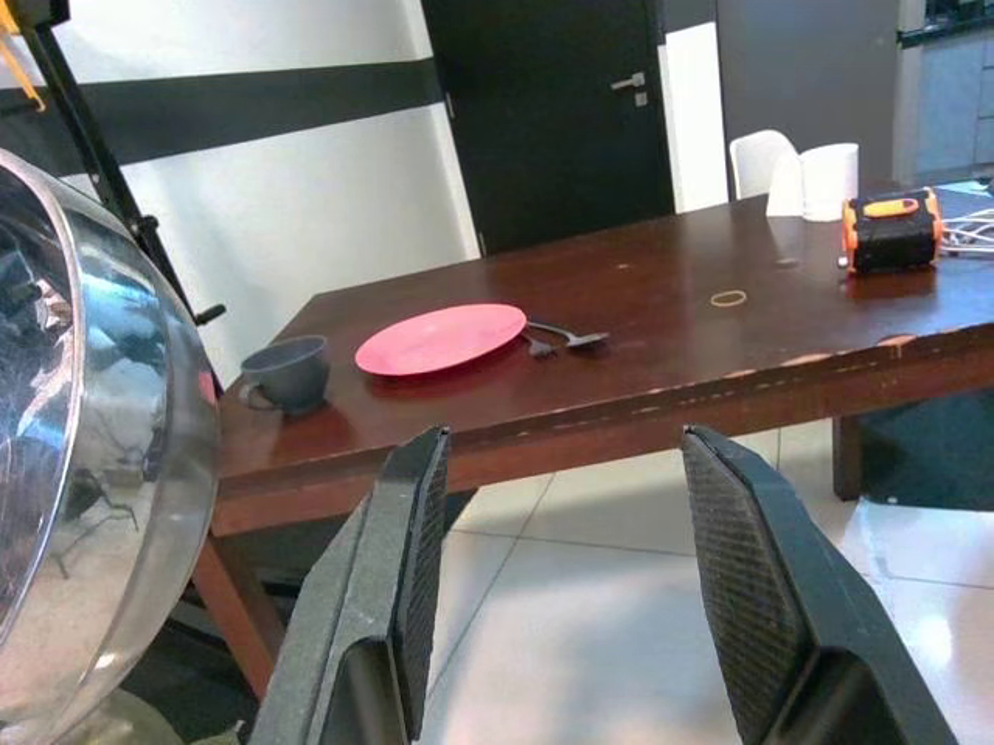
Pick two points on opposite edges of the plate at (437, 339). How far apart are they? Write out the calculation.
Real span ≈ 20.8 cm
Opposite edges: (356, 360), (526, 318)
Span in the image = √((526 - 356)² + (360 - 318)²) = 175 px
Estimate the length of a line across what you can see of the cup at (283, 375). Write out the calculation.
Real span ≈ 8.2 cm
Opposite edges: (244, 375), (326, 375)
Span in the image = 326 - 244 = 82 px
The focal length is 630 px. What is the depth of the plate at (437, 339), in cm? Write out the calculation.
Distance = focal length · real span / span in the image = 630 · 20.8 / 175 = 74.9 cm
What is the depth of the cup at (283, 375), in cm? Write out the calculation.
Distance = focal length · real span / span in the image = 630 · 8.2 / 82 = 63.0 cm
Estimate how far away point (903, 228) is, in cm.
63.1
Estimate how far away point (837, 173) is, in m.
0.858
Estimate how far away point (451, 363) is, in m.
0.686
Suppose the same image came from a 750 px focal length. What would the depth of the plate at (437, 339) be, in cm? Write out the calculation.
Distance = focal length · real span / span in the image = 750 · 20.8 / 175 = 89.1 cm
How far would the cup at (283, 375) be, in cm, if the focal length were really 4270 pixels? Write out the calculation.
Distance = focal length · real span / span in the image = 4270 · 8.2 / 82 = 427.0 cm
